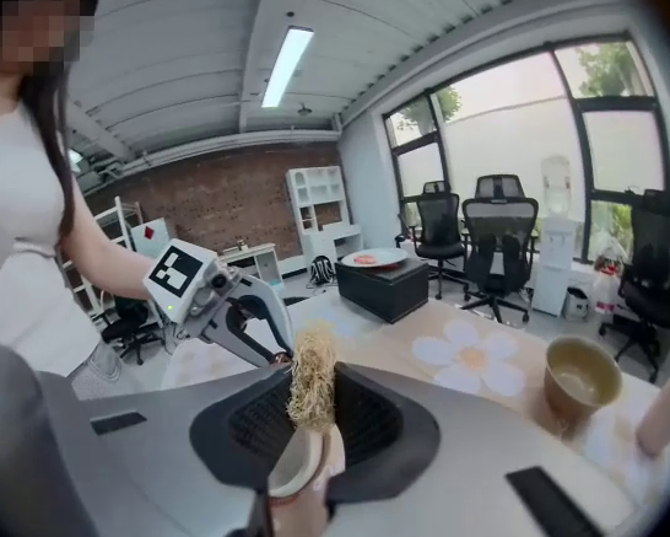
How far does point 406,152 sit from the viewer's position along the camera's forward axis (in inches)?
102.08

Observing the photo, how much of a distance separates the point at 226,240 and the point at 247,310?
3.035m

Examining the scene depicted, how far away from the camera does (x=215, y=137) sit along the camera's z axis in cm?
231.1

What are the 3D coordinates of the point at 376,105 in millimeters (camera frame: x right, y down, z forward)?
(689, -2564, 2361)

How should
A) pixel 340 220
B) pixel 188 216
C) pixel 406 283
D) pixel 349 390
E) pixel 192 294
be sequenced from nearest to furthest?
1. pixel 349 390
2. pixel 192 294
3. pixel 406 283
4. pixel 188 216
5. pixel 340 220

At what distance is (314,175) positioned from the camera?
3090 millimetres

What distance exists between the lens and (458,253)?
1748 mm

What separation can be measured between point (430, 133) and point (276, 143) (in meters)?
2.425

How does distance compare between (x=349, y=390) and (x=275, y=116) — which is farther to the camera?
(x=275, y=116)

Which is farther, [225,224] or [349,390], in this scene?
[225,224]

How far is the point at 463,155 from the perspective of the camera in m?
1.904

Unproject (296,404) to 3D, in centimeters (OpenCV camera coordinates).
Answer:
(-2.0, 7.4, 8.6)

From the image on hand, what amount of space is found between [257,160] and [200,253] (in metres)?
3.309

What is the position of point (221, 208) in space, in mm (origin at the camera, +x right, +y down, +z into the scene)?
(-1807, -982, 2587)

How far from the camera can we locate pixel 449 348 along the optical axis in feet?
0.866

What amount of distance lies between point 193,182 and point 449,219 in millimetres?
3635

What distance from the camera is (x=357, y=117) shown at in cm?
271.8

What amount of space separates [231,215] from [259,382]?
3.218 meters

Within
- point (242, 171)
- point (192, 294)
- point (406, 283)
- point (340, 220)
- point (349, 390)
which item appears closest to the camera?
point (349, 390)

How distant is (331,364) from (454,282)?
2.530m

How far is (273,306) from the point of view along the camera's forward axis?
20.8 cm

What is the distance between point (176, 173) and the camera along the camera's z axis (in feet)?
6.947

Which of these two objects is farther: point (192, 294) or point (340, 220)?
point (340, 220)
